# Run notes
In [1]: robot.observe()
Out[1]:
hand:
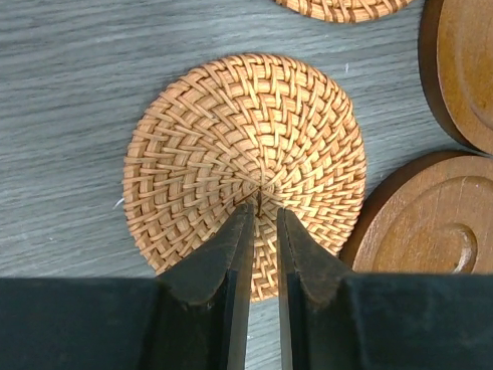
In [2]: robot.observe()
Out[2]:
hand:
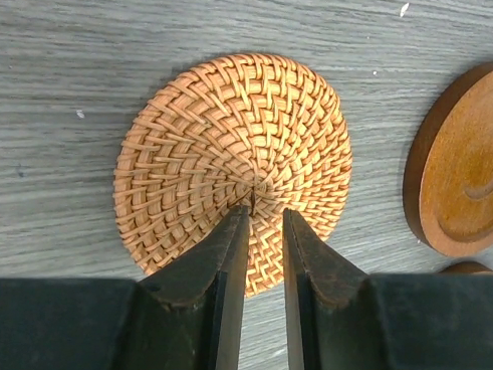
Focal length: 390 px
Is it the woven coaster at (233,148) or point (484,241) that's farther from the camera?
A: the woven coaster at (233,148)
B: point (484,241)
B: point (484,241)
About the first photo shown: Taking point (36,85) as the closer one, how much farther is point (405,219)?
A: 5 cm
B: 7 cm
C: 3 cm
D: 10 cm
A: 5 cm
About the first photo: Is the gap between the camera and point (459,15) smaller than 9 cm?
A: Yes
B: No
B: No
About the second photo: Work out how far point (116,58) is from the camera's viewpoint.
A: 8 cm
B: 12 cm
B: 12 cm
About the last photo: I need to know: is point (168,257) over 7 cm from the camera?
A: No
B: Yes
B: Yes
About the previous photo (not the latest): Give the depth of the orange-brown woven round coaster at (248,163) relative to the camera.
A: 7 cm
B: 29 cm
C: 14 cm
C: 14 cm
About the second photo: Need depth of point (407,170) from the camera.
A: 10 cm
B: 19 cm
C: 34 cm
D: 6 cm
B: 19 cm
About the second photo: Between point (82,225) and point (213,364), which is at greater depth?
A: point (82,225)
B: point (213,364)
A: point (82,225)
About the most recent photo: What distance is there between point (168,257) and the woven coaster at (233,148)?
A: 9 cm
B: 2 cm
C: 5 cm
C: 5 cm
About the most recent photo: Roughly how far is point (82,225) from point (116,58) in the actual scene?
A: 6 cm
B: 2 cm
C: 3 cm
A: 6 cm
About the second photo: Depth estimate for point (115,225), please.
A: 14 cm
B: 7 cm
A: 14 cm
